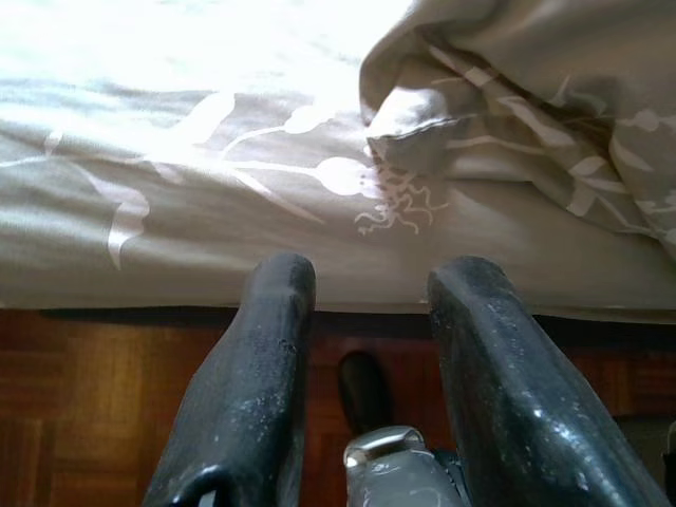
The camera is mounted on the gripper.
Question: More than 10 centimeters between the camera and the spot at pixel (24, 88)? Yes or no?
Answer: yes

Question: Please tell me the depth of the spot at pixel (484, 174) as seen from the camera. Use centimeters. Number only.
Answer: 22.9

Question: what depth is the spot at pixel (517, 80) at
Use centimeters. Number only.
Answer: 19.4

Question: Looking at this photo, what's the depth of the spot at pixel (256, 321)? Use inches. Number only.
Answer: 2.7

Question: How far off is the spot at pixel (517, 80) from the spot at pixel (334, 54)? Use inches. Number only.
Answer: 4.2

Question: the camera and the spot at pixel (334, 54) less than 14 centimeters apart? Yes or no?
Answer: no

